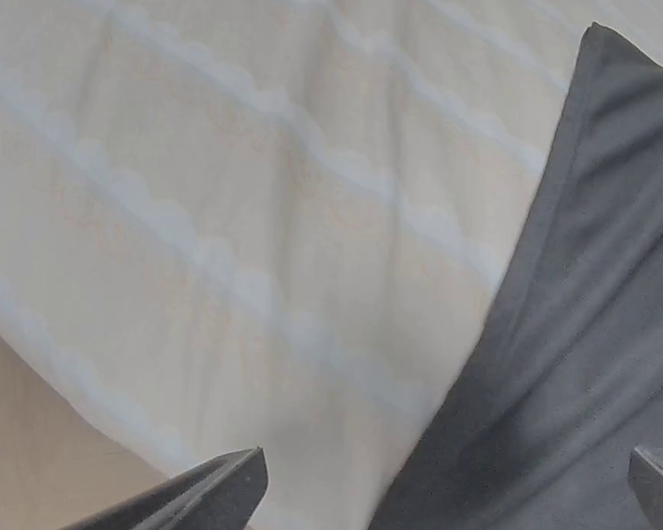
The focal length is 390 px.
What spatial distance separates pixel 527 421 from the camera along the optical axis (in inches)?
6.06

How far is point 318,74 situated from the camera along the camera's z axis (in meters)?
0.198

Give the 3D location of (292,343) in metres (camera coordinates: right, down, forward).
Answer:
(-0.016, 0.031, 0.162)

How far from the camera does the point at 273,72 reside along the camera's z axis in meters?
0.196

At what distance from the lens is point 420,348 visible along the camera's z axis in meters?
0.165

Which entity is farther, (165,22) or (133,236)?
(165,22)

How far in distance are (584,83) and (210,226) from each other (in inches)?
9.93

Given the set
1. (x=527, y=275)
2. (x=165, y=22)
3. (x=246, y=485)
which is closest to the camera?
(x=246, y=485)

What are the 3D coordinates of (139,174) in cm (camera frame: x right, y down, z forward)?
(-8.8, -4.0, 17.6)

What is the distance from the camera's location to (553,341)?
0.165m

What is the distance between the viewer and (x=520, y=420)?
6.06 inches

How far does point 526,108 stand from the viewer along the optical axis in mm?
210

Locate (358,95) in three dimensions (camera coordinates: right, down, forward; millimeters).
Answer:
(11, -88, 197)

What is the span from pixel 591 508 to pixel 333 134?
221 mm

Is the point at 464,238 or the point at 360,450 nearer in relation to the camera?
the point at 360,450

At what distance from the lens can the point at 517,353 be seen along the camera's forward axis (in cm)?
16.3

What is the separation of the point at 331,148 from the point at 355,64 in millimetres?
57

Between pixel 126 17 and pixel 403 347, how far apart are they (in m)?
0.234

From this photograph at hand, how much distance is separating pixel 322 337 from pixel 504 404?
84 millimetres

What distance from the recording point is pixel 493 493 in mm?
145

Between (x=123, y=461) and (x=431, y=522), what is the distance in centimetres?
51.6

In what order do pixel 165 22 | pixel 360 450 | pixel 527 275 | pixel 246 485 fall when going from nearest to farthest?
1. pixel 246 485
2. pixel 360 450
3. pixel 527 275
4. pixel 165 22

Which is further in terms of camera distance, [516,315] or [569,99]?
[569,99]
